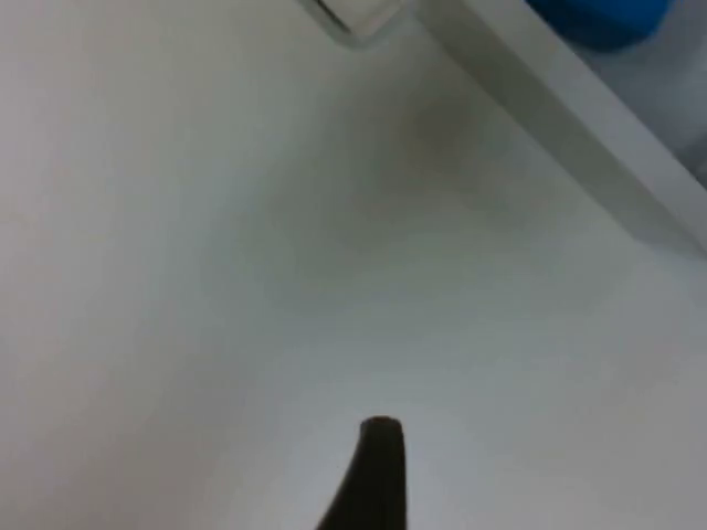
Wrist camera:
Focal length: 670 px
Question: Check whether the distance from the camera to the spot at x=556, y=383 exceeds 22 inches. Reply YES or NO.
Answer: NO.

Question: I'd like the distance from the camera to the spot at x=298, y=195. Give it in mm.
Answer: The spot at x=298, y=195 lies at roughly 262 millimeters from the camera.

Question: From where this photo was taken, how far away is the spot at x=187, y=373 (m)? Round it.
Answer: The camera is separated from the spot at x=187, y=373 by 0.27 meters.

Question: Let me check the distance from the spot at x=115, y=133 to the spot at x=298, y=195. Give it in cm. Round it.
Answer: Measured point to point, the spot at x=115, y=133 and the spot at x=298, y=195 are 7 centimeters apart.

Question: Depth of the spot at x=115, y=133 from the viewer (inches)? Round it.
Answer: The distance from the camera to the spot at x=115, y=133 is 10 inches.

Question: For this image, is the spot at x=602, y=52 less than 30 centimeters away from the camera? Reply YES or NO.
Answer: YES.

